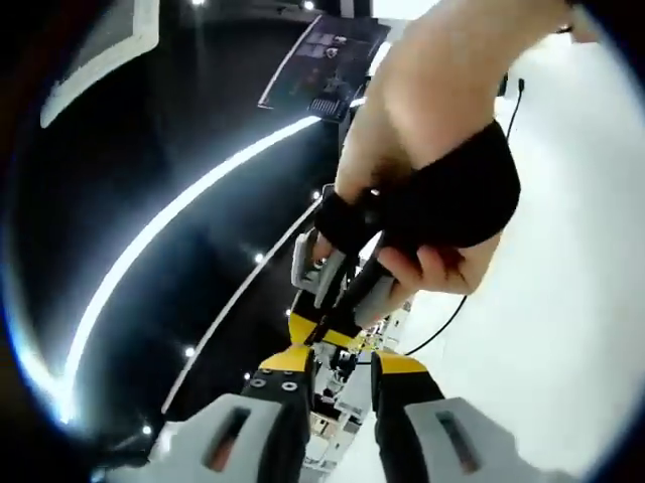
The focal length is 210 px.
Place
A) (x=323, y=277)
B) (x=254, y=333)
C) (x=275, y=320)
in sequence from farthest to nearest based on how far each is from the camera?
1. (x=275, y=320)
2. (x=254, y=333)
3. (x=323, y=277)

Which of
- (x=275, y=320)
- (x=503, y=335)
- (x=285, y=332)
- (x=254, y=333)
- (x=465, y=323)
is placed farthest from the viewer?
(x=285, y=332)

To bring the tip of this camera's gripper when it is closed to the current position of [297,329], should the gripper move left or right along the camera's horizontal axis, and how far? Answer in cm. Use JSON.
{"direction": "left", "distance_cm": 2.8}

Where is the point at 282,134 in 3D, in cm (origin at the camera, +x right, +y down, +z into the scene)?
(-64.5, -131.9, 215.3)

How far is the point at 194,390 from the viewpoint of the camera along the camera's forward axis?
88.02 inches

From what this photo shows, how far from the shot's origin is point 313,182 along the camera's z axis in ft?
12.594

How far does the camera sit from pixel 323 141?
355.1 centimetres

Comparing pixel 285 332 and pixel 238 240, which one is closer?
pixel 238 240

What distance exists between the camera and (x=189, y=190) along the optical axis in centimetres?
138.0

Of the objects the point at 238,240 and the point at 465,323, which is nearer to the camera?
the point at 465,323

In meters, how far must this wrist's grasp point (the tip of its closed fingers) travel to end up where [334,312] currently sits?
0.017

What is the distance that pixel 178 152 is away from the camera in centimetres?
144.5

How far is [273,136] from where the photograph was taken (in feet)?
6.697

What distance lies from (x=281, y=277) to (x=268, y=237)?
0.999m

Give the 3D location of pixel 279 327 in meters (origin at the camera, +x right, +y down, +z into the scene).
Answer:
(-1.283, 1.747, 4.297)

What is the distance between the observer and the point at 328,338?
0.152 m

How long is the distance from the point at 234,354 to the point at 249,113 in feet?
12.303

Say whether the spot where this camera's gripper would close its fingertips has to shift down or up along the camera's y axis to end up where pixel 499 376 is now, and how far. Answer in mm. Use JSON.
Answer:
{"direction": "down", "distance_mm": 78}

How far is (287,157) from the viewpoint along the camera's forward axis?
292.9 cm

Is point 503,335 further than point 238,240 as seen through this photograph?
No

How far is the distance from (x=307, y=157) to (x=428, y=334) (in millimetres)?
3451

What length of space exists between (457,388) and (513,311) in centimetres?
13.2

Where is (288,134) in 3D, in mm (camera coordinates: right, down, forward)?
(-594, -1362, 2237)

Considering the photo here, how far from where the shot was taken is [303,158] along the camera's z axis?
10.808 ft

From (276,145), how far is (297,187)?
3.064 ft

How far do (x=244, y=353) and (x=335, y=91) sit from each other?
13.618ft

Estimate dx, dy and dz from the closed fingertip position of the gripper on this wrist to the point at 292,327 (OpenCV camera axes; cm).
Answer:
(-3.2, 1.0, 2.6)
